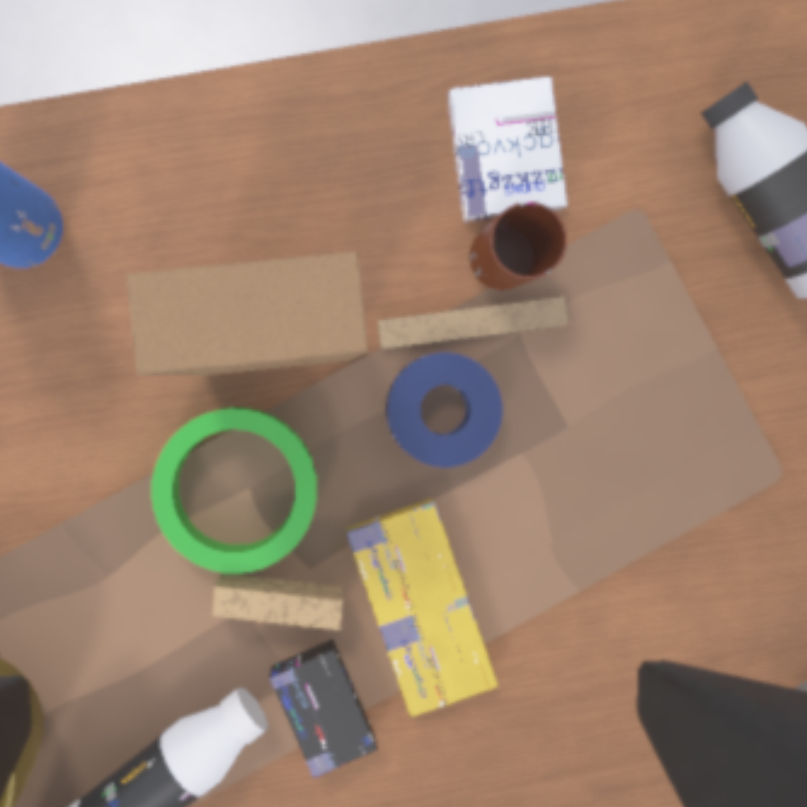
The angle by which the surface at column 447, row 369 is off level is 0 deg.
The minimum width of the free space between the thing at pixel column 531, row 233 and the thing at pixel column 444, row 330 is 0.009 meters.
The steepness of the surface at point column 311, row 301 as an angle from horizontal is 0 deg.
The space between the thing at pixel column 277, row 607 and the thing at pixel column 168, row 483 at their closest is 0.006 meters.
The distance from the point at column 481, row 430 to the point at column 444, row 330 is 0.067 meters.
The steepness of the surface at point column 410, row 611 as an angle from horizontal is 0 deg.
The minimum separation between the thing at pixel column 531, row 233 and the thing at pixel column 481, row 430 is 0.048 meters.
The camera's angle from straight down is 7 deg.
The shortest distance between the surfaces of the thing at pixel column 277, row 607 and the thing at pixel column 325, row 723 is 0.016 meters.
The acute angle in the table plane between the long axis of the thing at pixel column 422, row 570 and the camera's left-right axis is 71 deg.
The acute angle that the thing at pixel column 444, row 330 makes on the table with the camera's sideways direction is 7 deg.
